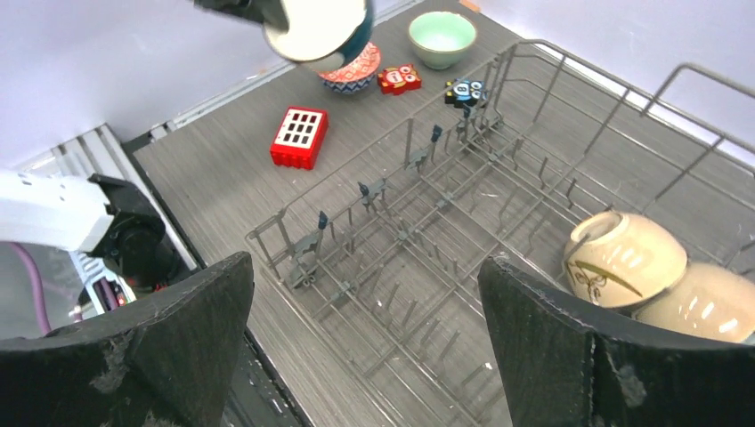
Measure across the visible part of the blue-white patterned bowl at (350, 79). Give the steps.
True size: about 10.2 cm
Edge pixels: (330, 88), (380, 56)
Size in the image = sqrt((380 - 330)^2 + (88 - 56)^2) = 59 px
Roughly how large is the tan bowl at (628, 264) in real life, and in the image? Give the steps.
True size: about 10.2 cm
Edge pixels: (600, 213), (644, 300)
Size in the image = sqrt((644 - 600)^2 + (300 - 213)^2) = 97 px
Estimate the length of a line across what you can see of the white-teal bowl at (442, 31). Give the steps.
True size: about 11.7 cm
Edge pixels: (414, 51), (471, 22)
Size in the image = sqrt((471 - 414)^2 + (51 - 22)^2) = 64 px
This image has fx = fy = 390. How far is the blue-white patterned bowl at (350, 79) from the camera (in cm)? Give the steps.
Depth = focal length * true size / size in the image = 390 * 10.2 / 59 = 67.4 cm
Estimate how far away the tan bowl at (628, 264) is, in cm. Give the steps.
Depth = focal length * true size / size in the image = 390 * 10.2 / 97 = 41.0 cm
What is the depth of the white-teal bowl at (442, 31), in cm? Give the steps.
Depth = focal length * true size / size in the image = 390 * 11.7 / 64 = 71.3 cm
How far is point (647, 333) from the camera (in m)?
0.07
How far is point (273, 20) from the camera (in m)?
0.39
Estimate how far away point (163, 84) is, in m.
0.67
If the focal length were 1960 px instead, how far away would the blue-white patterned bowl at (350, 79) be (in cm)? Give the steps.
Depth = focal length * true size / size in the image = 1960 * 10.2 / 59 = 338.8 cm
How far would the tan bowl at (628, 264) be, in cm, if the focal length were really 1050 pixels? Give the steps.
Depth = focal length * true size / size in the image = 1050 * 10.2 / 97 = 110.4 cm
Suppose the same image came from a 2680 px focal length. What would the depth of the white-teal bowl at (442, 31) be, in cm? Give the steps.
Depth = focal length * true size / size in the image = 2680 * 11.7 / 64 = 489.9 cm
